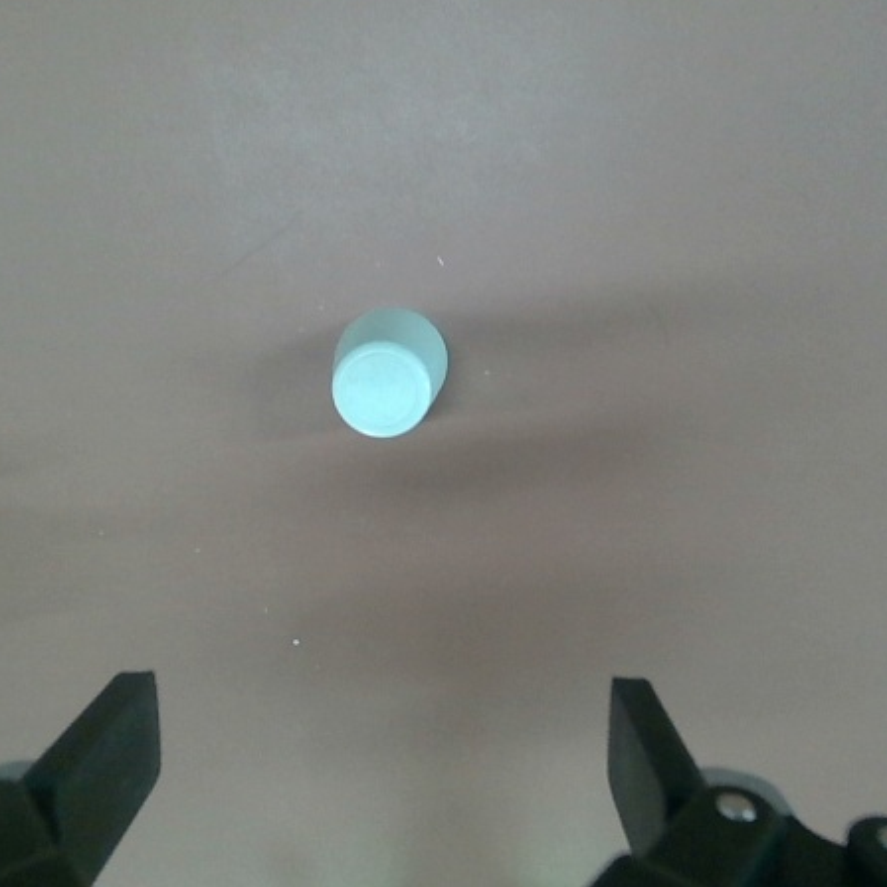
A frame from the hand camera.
Aligning the claw with the light blue cup in the gripper's own frame takes 1.5 centimeters left and 6.4 centimeters up.
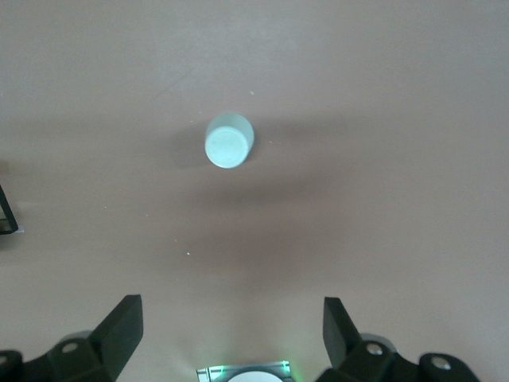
Aligning the claw with the light blue cup in the gripper's own frame takes 2.0 centimeters left and 10.8 centimeters up.
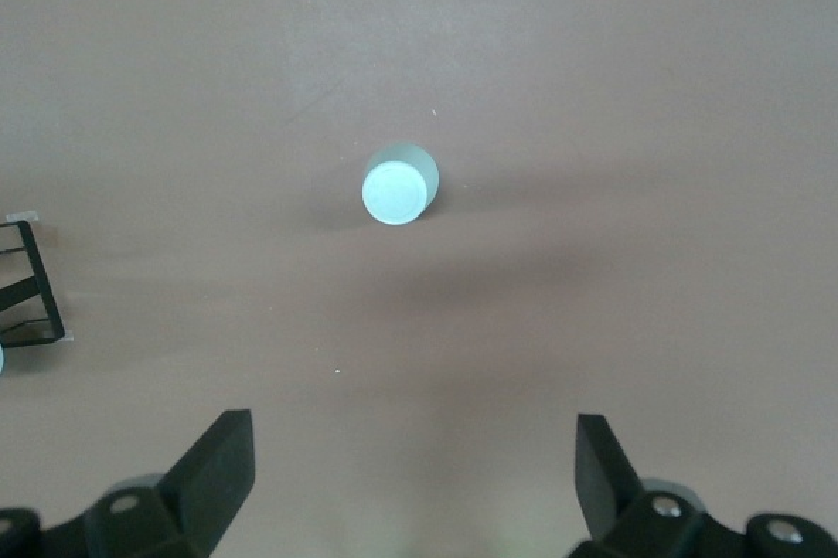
Aligning the claw with the light blue cup seen at <401, 183> in the gripper's own frame takes 3.4 centimeters left and 6.1 centimeters up.
